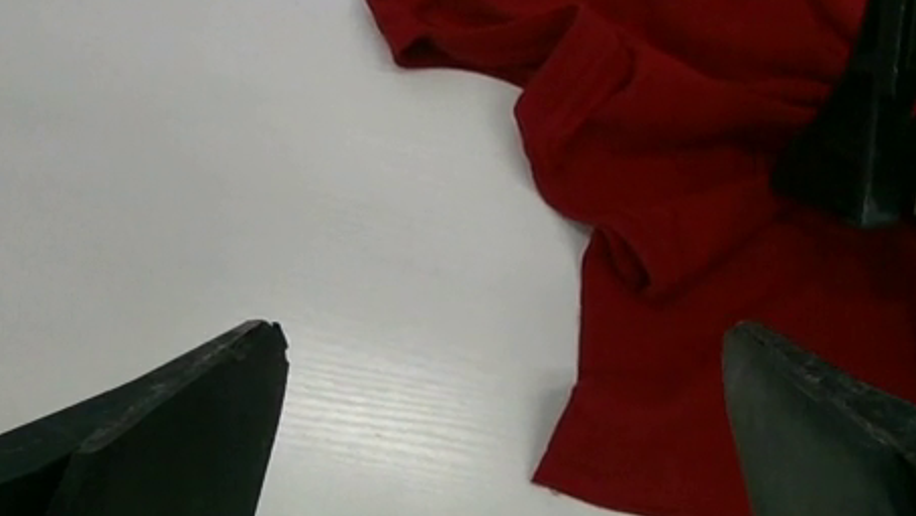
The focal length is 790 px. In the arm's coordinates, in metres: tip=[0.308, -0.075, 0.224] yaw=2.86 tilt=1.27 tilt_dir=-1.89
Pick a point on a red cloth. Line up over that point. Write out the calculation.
Red cloth: pixel (672, 15)
Going straight down, the gripper lands at: (465, 461)
Offset right in the image ≈ 0.098 m
Offset up in the image ≈ 0.220 m
Image right, in the arm's axes = (cos(yaw), sin(yaw)) = (cos(2.86), sin(2.86)) = (-0.961, 0.278)
Image up, in the arm's axes = (-sin(yaw), cos(yaw)) = (-0.278, -0.961)
Move = offset right × image right + offset up × image up = 0.098 × (-0.961, 0.278) + 0.220 × (-0.278, -0.961) = (-0.155, -0.184) m
Goal = tip + move = (0.308, -0.075) + (-0.155, -0.184) = (0.153, -0.259) m
Distance to move = √((-0.155)² + (-0.184)²) = 0.241 m
Lined up before moving (within 0.02 m)? 0.241 ≥ 0.02, so no
